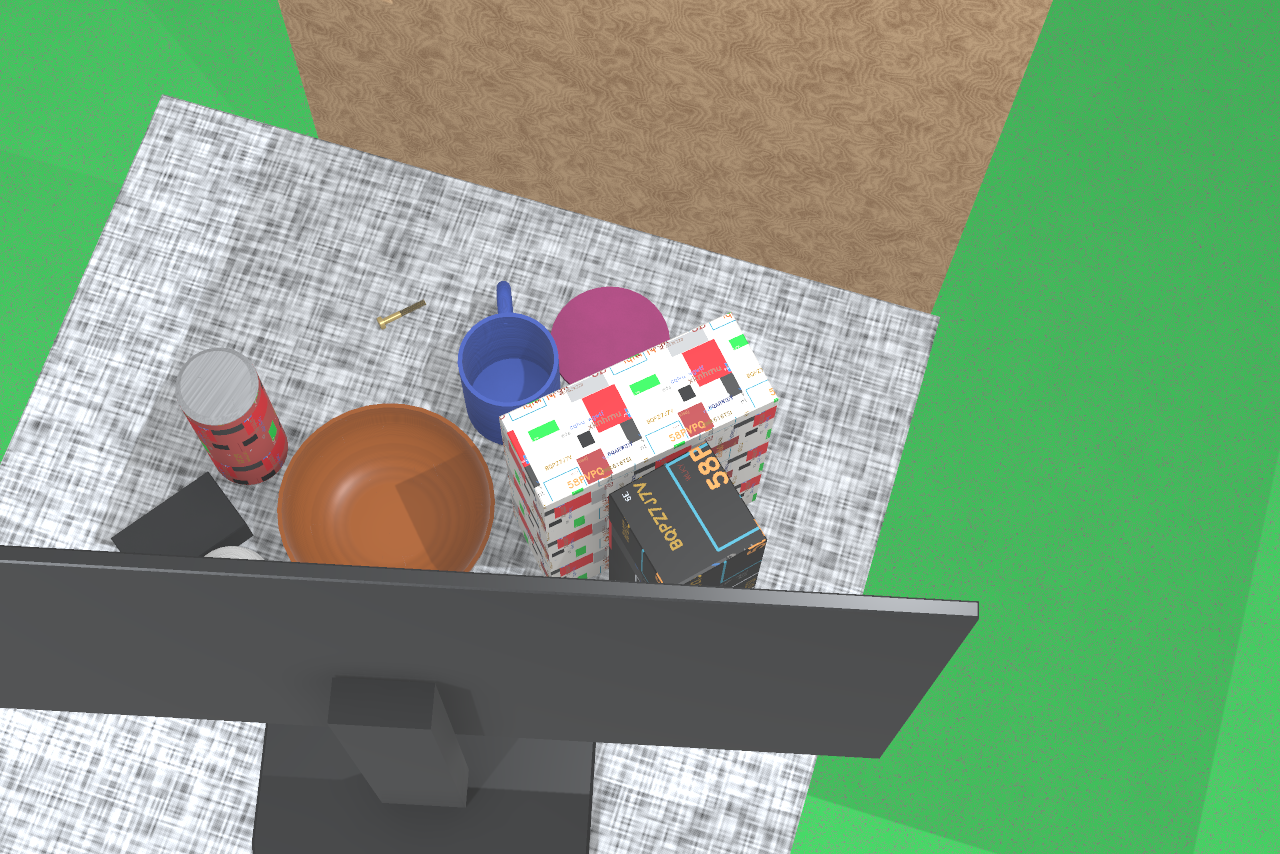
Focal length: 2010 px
Point x=670, y=349 lies at roughly 1.22 m from the camera.
Relative to the camera, the bolt at x=399, y=314 sits at a depth of 1.44 m.
The camera sees the box at x=684, y=526 at a depth of 1.19 m.
As the crow flies, the box at x=684, y=526 to the bolt at x=399, y=314 is 0.35 m.
